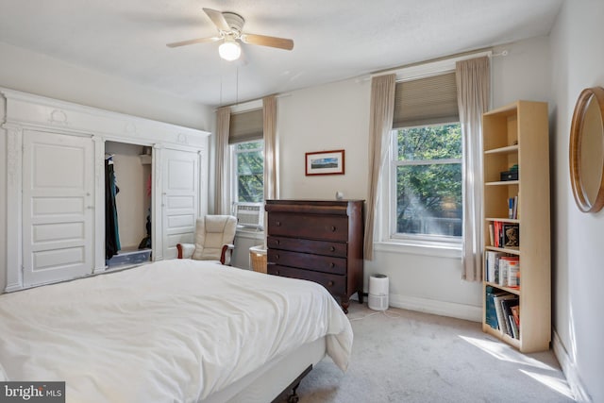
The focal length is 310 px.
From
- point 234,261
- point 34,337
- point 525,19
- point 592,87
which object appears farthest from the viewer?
point 234,261

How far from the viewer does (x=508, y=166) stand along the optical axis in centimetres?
297

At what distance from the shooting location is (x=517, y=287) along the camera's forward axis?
8.49ft

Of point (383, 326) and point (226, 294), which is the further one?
point (383, 326)

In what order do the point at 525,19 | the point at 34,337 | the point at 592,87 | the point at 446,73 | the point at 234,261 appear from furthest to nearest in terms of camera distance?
the point at 234,261 > the point at 446,73 > the point at 525,19 > the point at 592,87 > the point at 34,337

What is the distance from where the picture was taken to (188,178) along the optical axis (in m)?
4.80

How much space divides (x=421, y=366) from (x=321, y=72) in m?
3.23

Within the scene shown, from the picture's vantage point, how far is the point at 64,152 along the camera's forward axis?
348 cm

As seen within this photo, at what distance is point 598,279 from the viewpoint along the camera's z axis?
165cm

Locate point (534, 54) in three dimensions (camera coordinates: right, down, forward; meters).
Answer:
(2.20, -1.39, 2.89)

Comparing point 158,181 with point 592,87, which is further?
point 158,181

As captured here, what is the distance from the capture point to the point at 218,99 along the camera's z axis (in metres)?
4.84

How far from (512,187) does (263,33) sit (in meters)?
2.80

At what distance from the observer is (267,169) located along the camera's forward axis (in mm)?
4473

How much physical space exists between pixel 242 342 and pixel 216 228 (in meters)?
3.30

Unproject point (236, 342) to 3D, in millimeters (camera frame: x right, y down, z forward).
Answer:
(-295, 633, 1377)

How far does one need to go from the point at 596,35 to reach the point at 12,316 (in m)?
3.39

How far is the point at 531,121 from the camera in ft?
8.32

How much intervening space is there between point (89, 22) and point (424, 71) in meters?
3.32

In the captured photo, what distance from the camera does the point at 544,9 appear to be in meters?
2.47

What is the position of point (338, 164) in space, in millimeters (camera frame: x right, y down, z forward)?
(470, -476, 3955)

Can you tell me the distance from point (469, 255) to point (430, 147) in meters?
1.25
